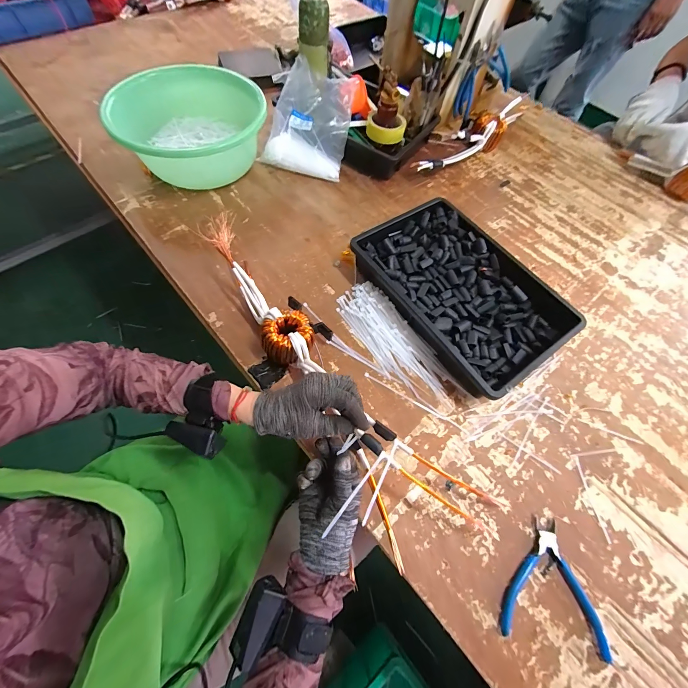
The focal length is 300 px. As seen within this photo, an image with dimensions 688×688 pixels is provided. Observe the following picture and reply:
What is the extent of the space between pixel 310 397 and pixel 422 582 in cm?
28.7

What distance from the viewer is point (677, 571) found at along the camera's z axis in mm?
411

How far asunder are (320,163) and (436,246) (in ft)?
1.14

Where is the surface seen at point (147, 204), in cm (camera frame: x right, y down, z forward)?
(-42.4, -30.1, 65.1)

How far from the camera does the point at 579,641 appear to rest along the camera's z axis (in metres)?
0.37

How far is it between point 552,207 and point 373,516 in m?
0.81

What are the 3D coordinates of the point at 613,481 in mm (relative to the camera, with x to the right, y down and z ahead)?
(410, 209, 459)

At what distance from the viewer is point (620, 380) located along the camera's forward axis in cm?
53.5

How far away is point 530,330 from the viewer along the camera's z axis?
55.7 centimetres

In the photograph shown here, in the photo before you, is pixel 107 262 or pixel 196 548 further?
pixel 107 262

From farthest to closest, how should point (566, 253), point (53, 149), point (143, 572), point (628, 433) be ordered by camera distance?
1. point (53, 149)
2. point (566, 253)
3. point (628, 433)
4. point (143, 572)

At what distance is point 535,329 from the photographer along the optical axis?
558mm

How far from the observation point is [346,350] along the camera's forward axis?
530mm

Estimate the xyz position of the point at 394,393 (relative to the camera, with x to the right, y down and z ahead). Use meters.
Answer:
(0.084, 0.081, 0.501)

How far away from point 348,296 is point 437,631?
99.0cm

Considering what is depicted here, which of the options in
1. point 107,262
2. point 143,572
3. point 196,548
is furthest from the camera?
point 107,262

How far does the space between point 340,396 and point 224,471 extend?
1.090ft

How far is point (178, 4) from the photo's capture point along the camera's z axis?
1068mm

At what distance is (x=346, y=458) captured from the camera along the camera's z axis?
0.37m

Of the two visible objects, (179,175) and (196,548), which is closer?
(196,548)

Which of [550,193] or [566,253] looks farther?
[550,193]

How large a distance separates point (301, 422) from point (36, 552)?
22.2 cm

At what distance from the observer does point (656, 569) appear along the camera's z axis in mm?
410
